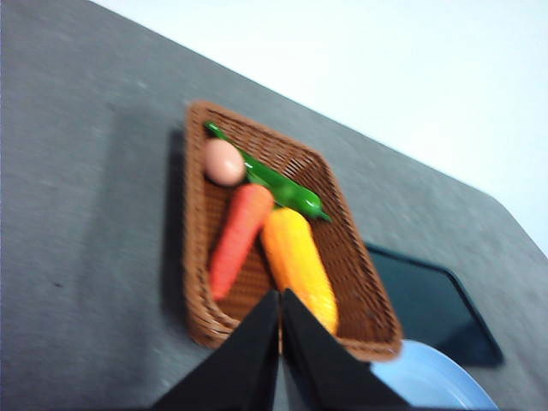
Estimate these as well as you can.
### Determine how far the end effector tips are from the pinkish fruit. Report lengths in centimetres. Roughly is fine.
I'd put it at 31 cm.

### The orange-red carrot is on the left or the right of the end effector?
Should be left.

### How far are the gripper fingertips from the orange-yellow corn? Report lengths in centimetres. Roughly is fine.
About 23 cm straight-line.

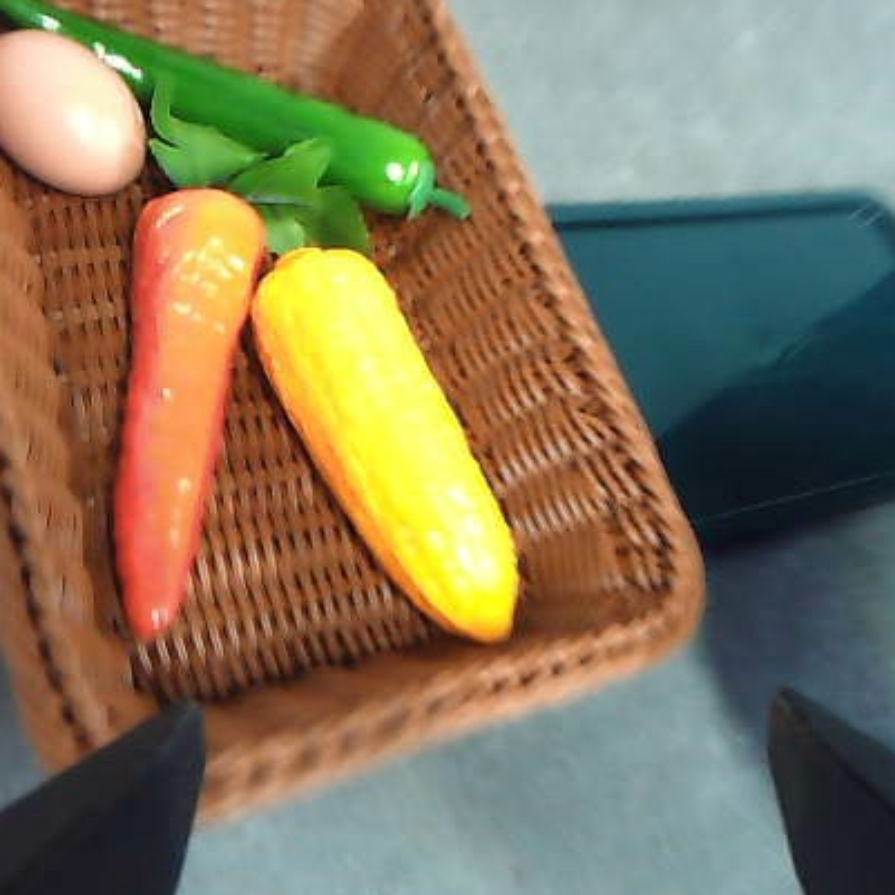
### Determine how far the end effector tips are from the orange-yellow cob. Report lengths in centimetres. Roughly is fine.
I'd put it at 19 cm.

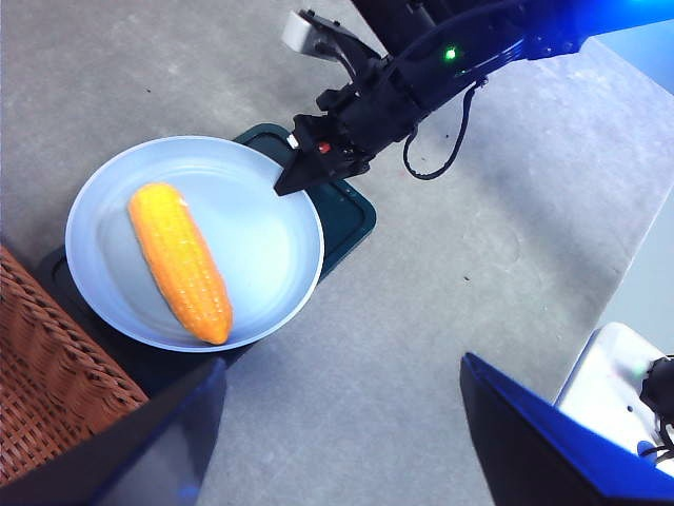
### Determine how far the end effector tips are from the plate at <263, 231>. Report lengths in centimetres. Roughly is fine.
I'd put it at 34 cm.

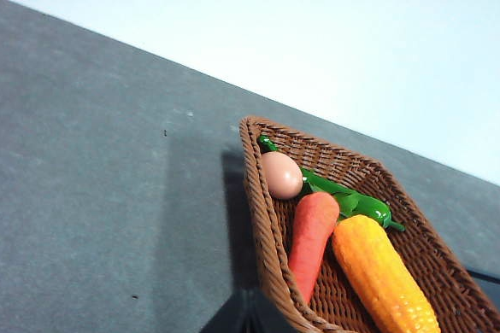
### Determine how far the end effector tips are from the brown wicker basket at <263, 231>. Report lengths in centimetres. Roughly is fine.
I'd put it at 14 cm.

